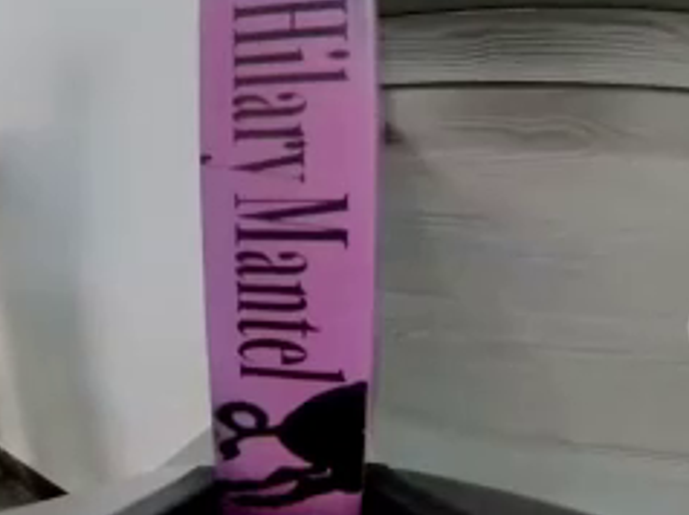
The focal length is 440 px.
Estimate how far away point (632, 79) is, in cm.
24.4
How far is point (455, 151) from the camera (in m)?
0.318
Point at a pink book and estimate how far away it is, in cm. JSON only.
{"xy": [288, 250], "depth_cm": 8.1}
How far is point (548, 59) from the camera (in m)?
0.267
